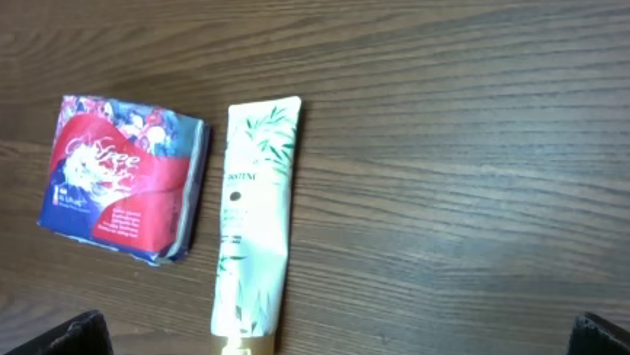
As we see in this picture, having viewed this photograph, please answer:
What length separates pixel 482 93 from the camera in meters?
0.344

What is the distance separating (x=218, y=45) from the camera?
1.433ft

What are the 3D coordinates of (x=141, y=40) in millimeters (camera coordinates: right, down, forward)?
(-171, -137, 472)

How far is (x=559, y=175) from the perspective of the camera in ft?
1.046

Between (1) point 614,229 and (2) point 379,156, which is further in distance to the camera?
(2) point 379,156

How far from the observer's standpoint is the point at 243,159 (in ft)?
1.250

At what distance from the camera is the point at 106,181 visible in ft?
1.261

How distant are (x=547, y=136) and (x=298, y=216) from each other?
7.79 inches

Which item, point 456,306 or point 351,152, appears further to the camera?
point 351,152

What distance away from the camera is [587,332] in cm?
8.6

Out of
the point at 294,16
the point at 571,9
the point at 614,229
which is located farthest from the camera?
the point at 294,16

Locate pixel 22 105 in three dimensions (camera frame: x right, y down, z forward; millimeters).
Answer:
(-319, -79, 525)

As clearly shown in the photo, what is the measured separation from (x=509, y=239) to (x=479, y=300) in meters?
0.048

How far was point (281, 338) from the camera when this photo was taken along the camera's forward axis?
0.384 m

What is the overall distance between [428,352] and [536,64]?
0.730ft

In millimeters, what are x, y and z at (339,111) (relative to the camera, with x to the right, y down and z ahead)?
(21, -54, 385)

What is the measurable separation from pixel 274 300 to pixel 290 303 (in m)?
0.019

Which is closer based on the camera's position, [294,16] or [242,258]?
[242,258]

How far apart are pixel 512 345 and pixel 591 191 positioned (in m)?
0.118

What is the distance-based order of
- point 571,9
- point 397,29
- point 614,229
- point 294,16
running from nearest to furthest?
1. point 614,229
2. point 571,9
3. point 397,29
4. point 294,16

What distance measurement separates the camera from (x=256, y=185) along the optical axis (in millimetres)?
373

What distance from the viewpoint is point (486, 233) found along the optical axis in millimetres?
333

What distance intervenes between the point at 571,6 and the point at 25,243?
21.56 inches
